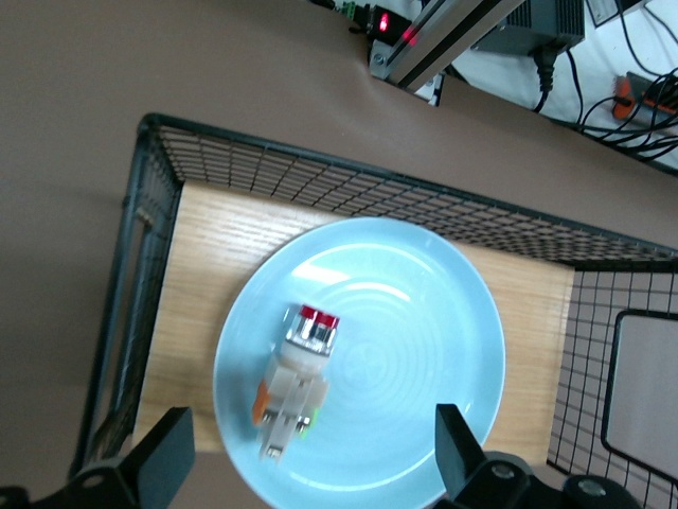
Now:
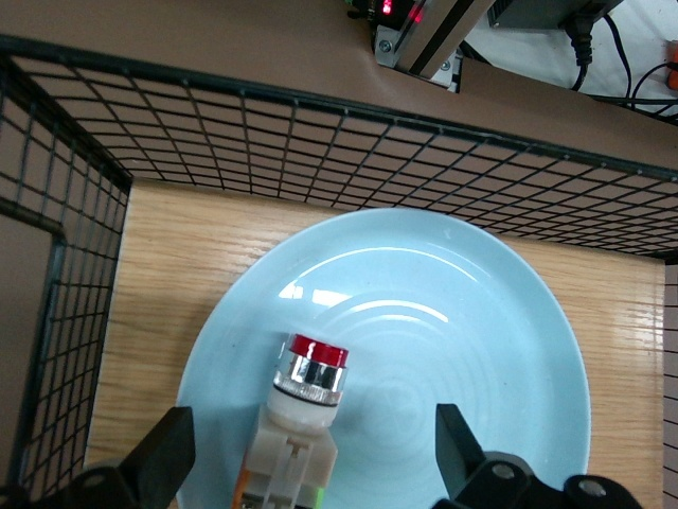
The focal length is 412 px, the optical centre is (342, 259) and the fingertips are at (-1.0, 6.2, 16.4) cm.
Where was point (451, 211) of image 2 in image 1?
[421, 222]
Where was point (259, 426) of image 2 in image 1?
[277, 366]
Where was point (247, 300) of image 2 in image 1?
[267, 278]
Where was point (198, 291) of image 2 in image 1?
[230, 267]
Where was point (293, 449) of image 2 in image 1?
[300, 382]
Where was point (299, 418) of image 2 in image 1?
[303, 362]
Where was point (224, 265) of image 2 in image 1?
[250, 249]
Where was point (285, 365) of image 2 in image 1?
[295, 326]
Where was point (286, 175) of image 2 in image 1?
[305, 189]
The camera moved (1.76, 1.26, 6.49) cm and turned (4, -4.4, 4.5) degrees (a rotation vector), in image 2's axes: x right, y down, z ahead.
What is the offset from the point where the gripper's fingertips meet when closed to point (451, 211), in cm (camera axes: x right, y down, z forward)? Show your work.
In image 1: (421, 222)
Lens distortion: small
With the camera's turn undone = (421, 222) rotated by (-4, 4.4, -4.5) degrees = (452, 243)
Shift in y = 243 - 211 = 32 px
Pixels from centre = 243 - 259 = -16 px
Depth = (focal length * move down - pixels from centre * move ahead) / shift = (412 * 1.26 - (-16) * 6.49) / 32 = (519.12 - (-103.84)) / 32 = 622.96 / 32 = 19.5 cm
Right of the camera = (x - centre x) * depth / focal length = (451 - 342) * 19.5 / 412 = 5.2 cm
Down from the camera = (y - centre y) * depth / focal length = (211 - 259) * 19.5 / 412 = -2.3 cm
From the fingertips = (right, down, depth) - fingertips = (5.2, -2.3, 19.5) - (-1.0, 6.2, 16.4) = (6.2, -8.5, 3.1) cm
Is that point where the fingertips would close? no
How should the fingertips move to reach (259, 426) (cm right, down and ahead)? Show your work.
In image 1: (277, 366)
Lens distortion: small
With the camera's turn undone = (277, 366) rotated by (-4, 4.4, -4.5) degrees = (318, 400)
Shift in x = 318 - 259 = 59 px
Pixels from centre = 318 - 342 = -24 px
Depth = (focal length * move right - pixels from centre * move ahead) / shift = (412 * 1.76 - (-24) * 6.49) / 59 = (725.12 - (-155.76)) / 59 = 880.88 / 59 = 14.9 cm
Right of the camera = (x - centre x) * depth / focal length = (259 - 342) * 14.9 / 412 = -3.0 cm
Down from the camera = (y - centre y) * depth / focal length = (426 - 259) * 14.9 / 412 = 6.0 cm
From the fingertips = (right, down, depth) - fingertips = (-3.0, 6.0, 14.9) - (-1.0, 6.2, 16.4) = (-2.0, -0.2, -1.5) cm
Is that point where the fingertips would close? yes
